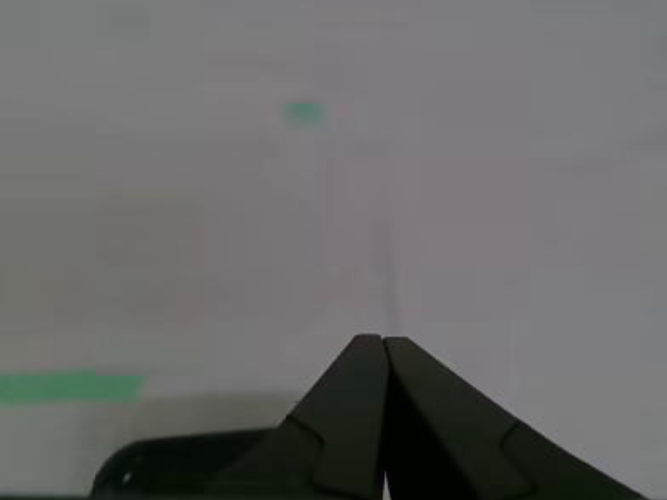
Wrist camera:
How far does pixel (17, 96) lie from the point of view of this shot?
a: 0.237 meters b: 0.495 meters
Answer: b
Can you tell how far pixel (611, 456) is from the camera?
a: 0.693 meters b: 0.392 meters
Answer: b
which of pixel (366, 454) and pixel (655, 223) does the camera see from farther away
a: pixel (655, 223) b: pixel (366, 454)
Answer: a
I'm wondering how far pixel (366, 454) is from pixel (611, 456).
a: 0.377 meters b: 0.194 meters c: 0.735 meters
Answer: a
